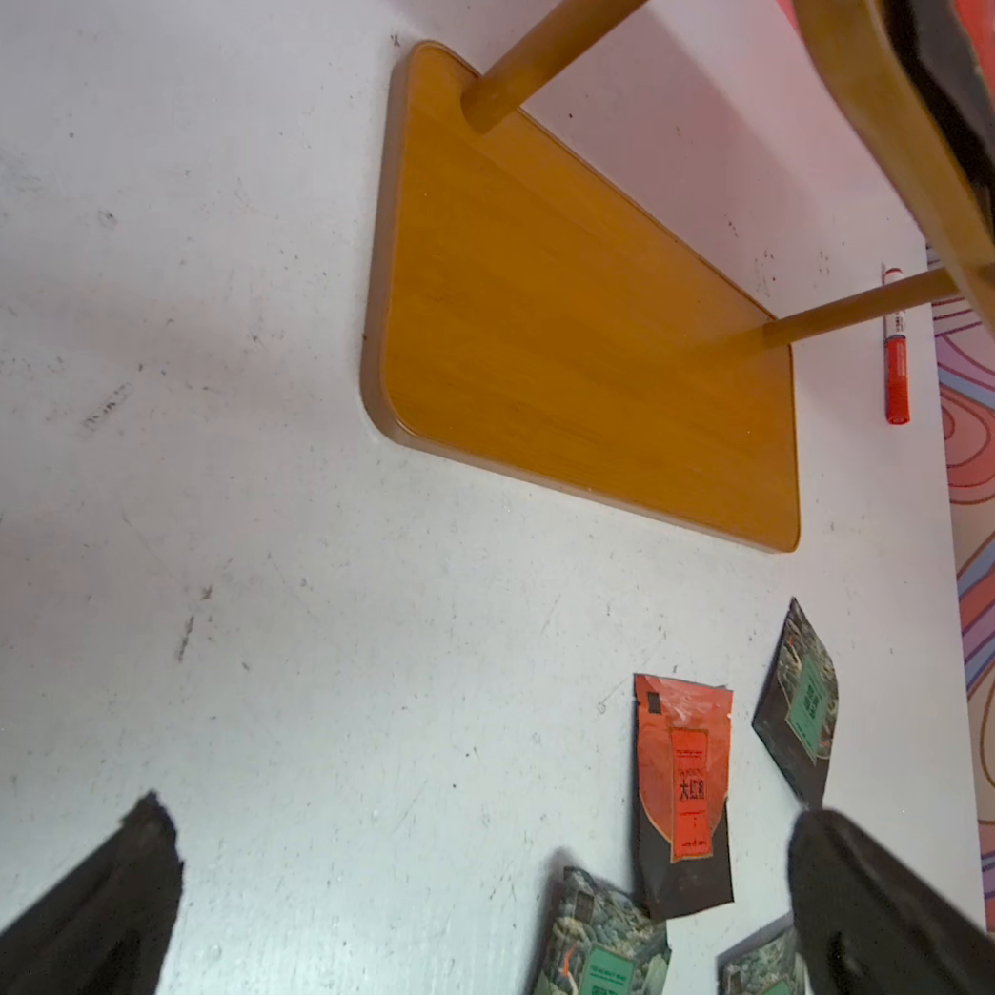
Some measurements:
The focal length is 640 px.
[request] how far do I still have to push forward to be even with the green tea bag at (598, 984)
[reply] 0.064 m.
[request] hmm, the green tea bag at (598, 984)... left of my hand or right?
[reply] Right.
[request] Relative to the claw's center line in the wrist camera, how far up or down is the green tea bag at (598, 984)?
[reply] 0.161 m down.
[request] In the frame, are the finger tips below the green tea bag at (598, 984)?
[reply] No.
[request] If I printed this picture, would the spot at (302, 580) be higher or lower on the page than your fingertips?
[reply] Higher.
